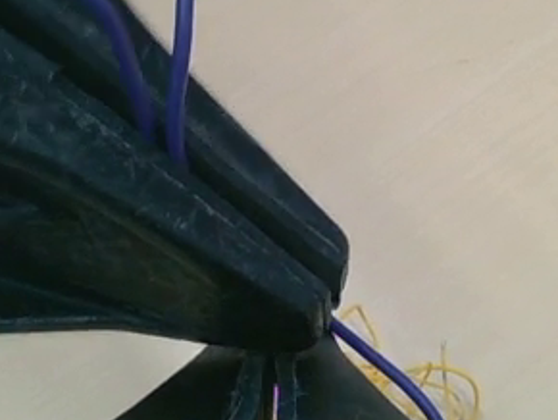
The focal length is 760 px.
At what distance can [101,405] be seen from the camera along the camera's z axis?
0.378 metres

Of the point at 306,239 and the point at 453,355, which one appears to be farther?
the point at 453,355

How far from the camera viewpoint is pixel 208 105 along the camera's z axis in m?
0.096

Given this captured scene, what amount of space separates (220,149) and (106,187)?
1.6 cm

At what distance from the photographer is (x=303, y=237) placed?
0.099 m

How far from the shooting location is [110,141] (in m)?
0.084

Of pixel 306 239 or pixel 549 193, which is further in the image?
pixel 549 193

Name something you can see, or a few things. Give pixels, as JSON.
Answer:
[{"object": "purple cable", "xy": [408, 386]}]

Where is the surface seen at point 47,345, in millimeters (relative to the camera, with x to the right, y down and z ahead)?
(-121, 71, 403)

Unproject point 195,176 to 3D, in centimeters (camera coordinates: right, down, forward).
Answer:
(-1.0, -0.4, 9.4)

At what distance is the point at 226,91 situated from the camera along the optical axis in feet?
1.590

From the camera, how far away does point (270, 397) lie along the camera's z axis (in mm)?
93

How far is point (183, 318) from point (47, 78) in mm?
38

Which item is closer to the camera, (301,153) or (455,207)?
(455,207)

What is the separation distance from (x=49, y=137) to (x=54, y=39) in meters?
0.011

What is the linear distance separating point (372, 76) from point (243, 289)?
39.1 centimetres

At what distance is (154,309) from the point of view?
10.4cm

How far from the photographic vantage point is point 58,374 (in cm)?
39.2
